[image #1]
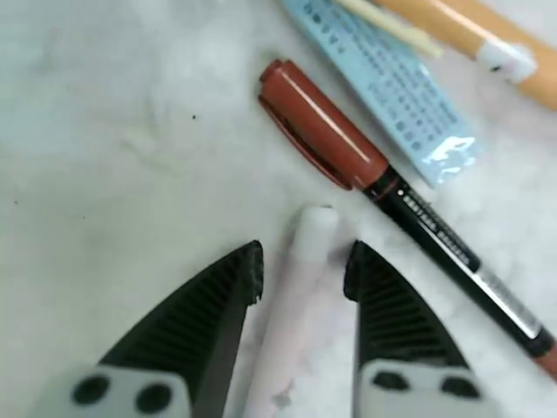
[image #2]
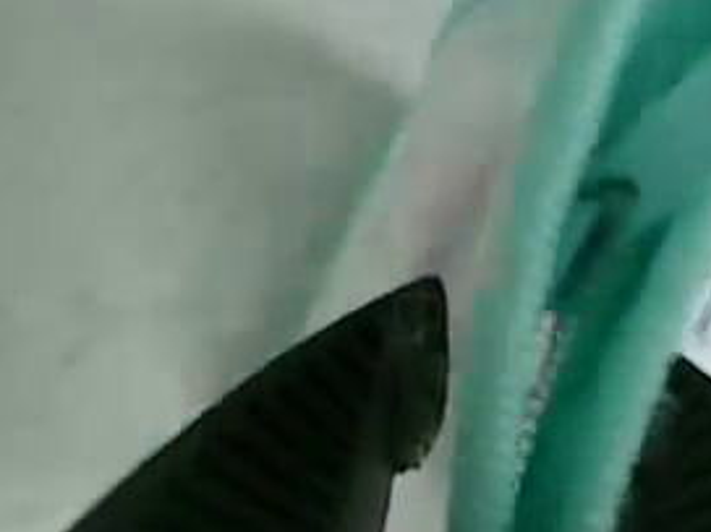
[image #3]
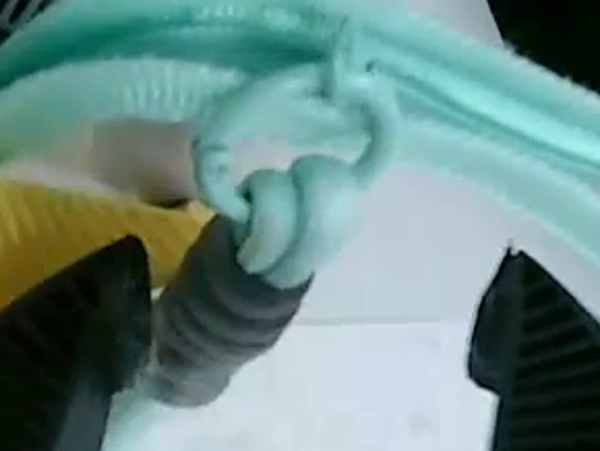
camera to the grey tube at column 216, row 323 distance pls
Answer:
5.2 in
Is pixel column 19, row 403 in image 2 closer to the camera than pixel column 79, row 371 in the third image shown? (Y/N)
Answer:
N
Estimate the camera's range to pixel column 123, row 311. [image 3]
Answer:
4.7 in
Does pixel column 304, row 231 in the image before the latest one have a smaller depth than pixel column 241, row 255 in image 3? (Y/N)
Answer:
N
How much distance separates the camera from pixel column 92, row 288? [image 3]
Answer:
4.6 in
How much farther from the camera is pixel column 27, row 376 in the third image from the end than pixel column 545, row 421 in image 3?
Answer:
1.8 in
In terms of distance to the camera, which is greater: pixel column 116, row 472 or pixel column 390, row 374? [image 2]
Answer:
pixel column 116, row 472
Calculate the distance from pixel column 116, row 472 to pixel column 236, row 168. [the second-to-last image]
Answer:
3.1 in
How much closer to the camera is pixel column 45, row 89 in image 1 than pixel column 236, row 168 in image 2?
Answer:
7.1 in
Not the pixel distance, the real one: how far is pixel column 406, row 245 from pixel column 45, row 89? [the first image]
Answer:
4.9 in
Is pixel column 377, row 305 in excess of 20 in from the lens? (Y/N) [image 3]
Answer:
N
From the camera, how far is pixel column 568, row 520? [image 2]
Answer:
4.4 in
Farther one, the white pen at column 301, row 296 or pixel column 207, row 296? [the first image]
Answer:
the white pen at column 301, row 296
